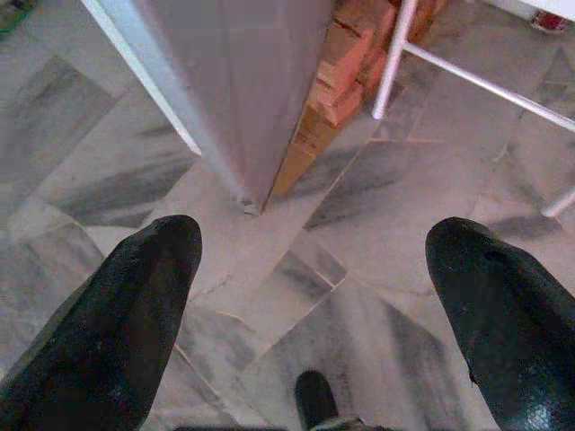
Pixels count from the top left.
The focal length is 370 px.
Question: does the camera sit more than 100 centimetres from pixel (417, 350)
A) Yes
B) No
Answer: B

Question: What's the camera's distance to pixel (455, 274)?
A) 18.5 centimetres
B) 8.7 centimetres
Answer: B

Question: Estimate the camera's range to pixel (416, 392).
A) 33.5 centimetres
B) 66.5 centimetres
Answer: B

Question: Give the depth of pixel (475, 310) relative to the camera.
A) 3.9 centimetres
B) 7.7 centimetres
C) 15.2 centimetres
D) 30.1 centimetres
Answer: B

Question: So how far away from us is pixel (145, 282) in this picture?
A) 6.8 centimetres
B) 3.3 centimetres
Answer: A

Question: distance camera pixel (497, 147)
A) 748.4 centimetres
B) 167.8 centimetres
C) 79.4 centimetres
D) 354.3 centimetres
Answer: C

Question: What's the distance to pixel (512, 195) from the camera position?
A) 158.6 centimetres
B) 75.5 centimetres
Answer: B

